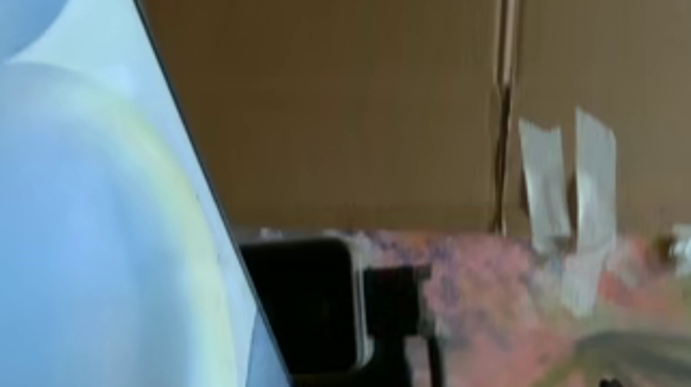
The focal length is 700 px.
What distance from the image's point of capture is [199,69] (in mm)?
917

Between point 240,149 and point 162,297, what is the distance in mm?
887

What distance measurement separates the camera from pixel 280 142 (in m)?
0.960

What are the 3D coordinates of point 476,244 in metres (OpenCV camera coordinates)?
(0.189, 0.073, 1.024)

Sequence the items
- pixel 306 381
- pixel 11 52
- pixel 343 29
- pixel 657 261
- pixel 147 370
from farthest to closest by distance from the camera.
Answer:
1. pixel 657 261
2. pixel 343 29
3. pixel 306 381
4. pixel 147 370
5. pixel 11 52

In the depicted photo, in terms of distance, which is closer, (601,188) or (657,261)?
(601,188)

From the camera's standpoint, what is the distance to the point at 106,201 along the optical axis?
0.085 meters

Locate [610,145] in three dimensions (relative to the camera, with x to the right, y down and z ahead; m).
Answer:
(0.340, -0.063, 0.909)

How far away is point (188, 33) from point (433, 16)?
0.312 meters

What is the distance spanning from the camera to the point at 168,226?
10.1 cm

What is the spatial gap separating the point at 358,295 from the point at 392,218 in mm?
789

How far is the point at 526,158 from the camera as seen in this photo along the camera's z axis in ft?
3.054

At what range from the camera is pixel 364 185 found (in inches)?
38.71

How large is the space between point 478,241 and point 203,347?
93.6 cm

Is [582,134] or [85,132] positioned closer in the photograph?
[85,132]

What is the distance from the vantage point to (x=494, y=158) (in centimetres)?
93.6

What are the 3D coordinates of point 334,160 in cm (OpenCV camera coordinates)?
(-1.6, -4.7, 96.5)

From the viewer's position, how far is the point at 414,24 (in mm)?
851

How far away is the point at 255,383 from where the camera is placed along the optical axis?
137 millimetres

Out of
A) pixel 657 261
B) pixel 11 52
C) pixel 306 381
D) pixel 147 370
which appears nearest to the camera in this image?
pixel 11 52

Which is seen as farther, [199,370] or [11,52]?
[199,370]

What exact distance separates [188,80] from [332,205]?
266 millimetres

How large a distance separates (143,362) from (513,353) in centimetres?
109.9
